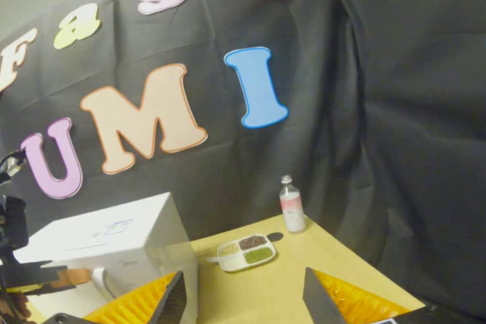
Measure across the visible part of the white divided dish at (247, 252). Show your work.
Physical size ≈ 16.7 cm
Opposite edges: (216, 262), (273, 244)
Size in pixels = √((273 − 216)² + (262 − 244)²) = 60 px
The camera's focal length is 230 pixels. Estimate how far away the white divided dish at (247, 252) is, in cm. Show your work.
Distance = focal length × physical size ÷ size in pixels = 230 × 16.7 ÷ 60 = 64.0 cm
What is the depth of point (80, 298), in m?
0.294
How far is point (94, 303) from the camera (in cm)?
29.8
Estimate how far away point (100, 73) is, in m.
0.614
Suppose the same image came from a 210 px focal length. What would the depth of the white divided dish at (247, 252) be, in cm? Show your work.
Distance = focal length × physical size ÷ size in pixels = 210 × 16.7 ÷ 60 = 58.5 cm
